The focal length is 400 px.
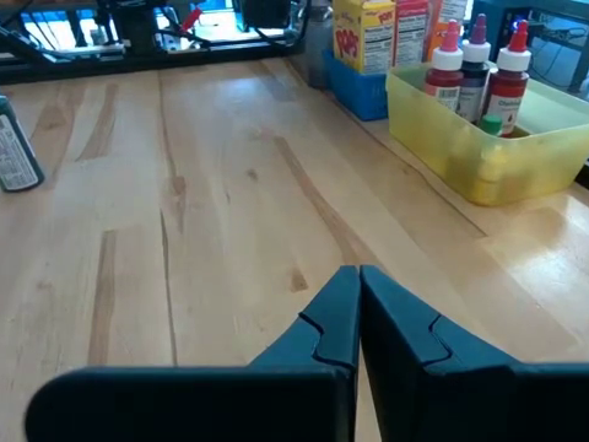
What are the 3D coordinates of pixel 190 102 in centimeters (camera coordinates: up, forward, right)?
(15.3, 53.0, -13.3)

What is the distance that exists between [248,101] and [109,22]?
0.308 m

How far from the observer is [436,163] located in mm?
361

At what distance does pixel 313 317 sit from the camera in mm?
75

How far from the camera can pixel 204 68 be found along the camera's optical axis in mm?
645

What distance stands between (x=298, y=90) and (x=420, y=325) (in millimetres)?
526

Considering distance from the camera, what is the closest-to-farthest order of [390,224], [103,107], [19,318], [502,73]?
[19,318]
[390,224]
[502,73]
[103,107]

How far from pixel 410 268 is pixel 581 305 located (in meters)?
0.109

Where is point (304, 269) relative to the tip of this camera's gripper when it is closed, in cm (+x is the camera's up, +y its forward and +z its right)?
(-1.5, 16.9, -1.2)

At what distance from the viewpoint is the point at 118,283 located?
0.276m

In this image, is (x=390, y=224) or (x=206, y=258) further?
(x=390, y=224)

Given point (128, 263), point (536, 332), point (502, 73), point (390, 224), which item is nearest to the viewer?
point (536, 332)

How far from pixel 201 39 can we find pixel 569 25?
3156 millimetres

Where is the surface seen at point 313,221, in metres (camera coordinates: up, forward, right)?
(0.000, 0.319, 0.016)

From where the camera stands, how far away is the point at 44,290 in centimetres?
27.4

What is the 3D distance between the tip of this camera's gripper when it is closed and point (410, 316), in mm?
34

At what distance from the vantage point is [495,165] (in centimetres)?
29.5

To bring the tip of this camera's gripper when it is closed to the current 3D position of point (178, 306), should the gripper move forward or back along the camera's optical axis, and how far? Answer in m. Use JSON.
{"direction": "forward", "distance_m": 0.149}

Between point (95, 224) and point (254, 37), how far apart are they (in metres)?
0.488

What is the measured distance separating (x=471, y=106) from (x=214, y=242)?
0.919 feet

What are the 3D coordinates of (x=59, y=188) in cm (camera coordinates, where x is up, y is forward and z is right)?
(2.9, 37.5, -21.0)

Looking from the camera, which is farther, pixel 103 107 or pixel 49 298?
pixel 103 107

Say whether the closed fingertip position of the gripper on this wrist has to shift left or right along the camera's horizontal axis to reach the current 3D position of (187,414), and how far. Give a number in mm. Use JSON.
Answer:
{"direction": "left", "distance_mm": 29}

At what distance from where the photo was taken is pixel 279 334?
235 millimetres

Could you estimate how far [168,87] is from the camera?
22.86 inches

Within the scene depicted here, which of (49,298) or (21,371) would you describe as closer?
(21,371)

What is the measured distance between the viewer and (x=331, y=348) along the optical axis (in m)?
0.063
